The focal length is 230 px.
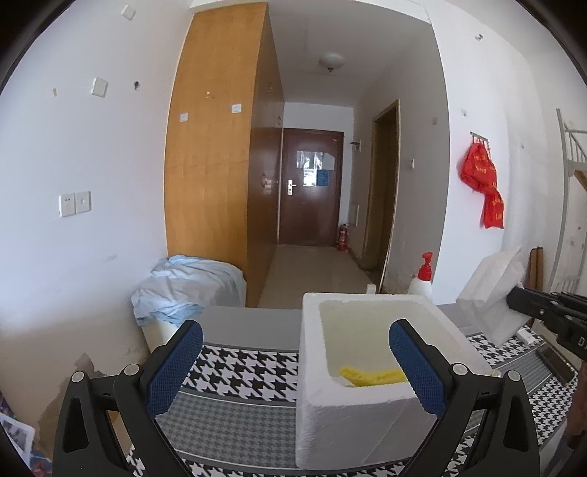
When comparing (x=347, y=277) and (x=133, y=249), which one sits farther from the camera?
(x=347, y=277)

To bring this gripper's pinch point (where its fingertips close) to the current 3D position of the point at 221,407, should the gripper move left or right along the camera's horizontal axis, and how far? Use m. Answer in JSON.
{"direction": "left", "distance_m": 0.110}

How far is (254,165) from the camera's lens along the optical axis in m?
1.44

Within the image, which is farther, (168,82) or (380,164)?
(380,164)

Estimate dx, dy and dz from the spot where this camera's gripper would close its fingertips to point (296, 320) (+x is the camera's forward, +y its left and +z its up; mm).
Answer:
(382, -4, -117)

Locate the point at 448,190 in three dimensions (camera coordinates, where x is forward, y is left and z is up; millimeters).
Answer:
(1178, -994, 423)

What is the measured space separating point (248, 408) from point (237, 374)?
0.250ft

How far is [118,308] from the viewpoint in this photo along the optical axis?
879 mm

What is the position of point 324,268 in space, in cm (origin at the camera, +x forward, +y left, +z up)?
(298.3, -38.2, -16.8)

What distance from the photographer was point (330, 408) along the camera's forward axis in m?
0.13

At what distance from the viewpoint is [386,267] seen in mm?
2200

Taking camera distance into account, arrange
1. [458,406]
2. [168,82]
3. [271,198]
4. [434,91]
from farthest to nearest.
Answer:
1. [271,198]
2. [434,91]
3. [168,82]
4. [458,406]

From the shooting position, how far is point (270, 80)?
1.64 m

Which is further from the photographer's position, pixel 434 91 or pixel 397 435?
pixel 434 91

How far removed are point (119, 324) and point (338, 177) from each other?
12.045ft

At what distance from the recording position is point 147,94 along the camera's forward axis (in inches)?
33.07

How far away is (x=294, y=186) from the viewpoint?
3.73 m

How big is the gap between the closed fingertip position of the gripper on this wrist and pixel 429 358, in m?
0.08

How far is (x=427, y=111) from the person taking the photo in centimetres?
126.1

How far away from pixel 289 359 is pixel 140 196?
1.21 metres

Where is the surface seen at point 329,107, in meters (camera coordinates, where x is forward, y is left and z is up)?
(3.312, -0.593, 2.590)

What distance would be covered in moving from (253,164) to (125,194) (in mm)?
840

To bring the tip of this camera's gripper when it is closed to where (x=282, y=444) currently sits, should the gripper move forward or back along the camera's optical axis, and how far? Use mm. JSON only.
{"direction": "forward", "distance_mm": 86}

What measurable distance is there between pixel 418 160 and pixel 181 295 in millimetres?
1917

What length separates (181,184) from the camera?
4.198ft

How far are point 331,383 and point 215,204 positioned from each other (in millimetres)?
1356

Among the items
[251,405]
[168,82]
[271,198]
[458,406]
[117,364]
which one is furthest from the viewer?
[271,198]
